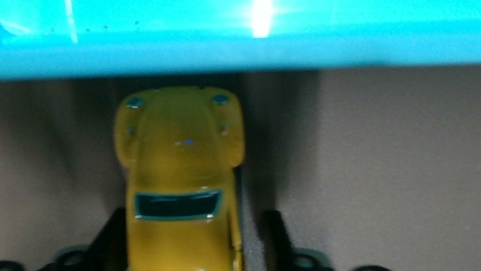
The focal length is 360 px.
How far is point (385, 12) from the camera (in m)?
0.145
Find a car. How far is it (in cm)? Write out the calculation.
Pixel: (178, 135)
Opposite edges: (125, 206), (237, 204)
Size in the image = sqrt((237 - 125)^2 + (206 - 204)^2) = 112 px
Real size ≈ 3.9 cm
Depth = focal length * real size / size in the image = 360 * 3.9 / 112 = 12.5 cm
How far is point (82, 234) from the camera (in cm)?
15.9
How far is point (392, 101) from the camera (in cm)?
15.2
